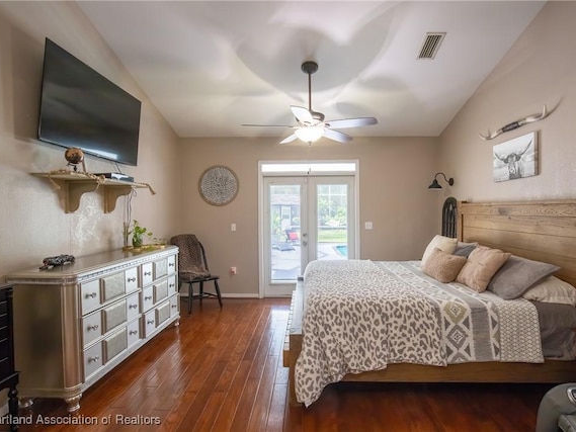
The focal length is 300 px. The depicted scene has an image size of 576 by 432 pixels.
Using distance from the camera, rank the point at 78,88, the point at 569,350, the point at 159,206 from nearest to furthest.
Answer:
the point at 569,350 < the point at 78,88 < the point at 159,206

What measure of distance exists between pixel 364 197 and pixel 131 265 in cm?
335

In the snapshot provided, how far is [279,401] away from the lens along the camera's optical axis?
2163 mm

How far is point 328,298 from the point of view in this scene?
7.11 ft

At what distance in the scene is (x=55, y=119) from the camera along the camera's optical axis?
2.36 metres

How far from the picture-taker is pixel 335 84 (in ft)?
11.3

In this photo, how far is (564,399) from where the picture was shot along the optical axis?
1.32 m

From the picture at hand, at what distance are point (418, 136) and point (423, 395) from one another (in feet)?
12.1

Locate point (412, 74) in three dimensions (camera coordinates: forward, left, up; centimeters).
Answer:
(327, -141, 160)

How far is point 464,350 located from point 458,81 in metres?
2.95

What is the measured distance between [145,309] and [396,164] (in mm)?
3939

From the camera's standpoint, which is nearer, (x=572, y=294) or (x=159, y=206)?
(x=572, y=294)

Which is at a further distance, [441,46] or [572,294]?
[441,46]

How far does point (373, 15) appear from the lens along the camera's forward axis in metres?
2.58

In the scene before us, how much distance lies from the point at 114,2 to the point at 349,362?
11.5 feet

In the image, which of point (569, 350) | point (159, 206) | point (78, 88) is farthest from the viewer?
point (159, 206)

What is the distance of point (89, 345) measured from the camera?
7.20ft

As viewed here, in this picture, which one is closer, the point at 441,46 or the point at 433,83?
the point at 441,46

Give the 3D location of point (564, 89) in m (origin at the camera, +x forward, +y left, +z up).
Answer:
(2.26, -2.21, 1.01)

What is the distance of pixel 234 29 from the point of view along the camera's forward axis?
9.12ft

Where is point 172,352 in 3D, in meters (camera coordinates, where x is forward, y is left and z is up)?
(2.96, 1.13, -1.34)

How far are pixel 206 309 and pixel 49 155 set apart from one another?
268 cm

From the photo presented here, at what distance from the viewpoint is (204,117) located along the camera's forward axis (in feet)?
14.0
